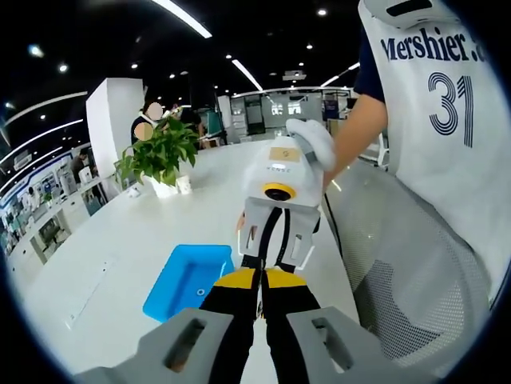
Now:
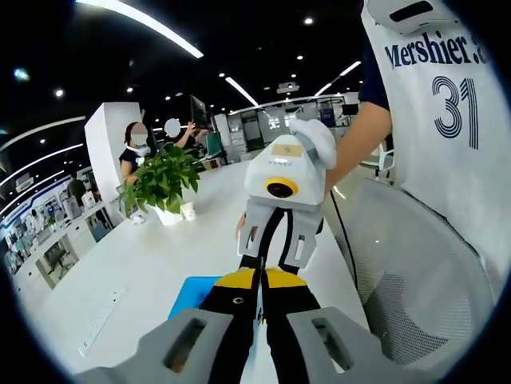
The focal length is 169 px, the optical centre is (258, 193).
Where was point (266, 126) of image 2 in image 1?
[269, 111]
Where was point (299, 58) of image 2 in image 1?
[309, 47]
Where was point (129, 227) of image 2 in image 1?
[124, 200]
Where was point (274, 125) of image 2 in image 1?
[277, 111]
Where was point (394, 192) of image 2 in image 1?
[390, 178]
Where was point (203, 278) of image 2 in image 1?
[194, 246]
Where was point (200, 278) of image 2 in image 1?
[190, 246]
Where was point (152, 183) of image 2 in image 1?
[150, 154]
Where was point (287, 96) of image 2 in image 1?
[293, 84]
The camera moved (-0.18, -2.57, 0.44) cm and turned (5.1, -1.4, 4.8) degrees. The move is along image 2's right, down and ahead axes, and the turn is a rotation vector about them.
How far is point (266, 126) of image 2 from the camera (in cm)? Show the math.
Match in image 1: (269, 111)
Lens distortion: too large to triangulate
Depth by eye ≈ 498.3 cm
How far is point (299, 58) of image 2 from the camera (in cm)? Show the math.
Match in image 1: (309, 47)
Lens distortion: too large to triangulate
Depth by eye ≈ 296.8 cm
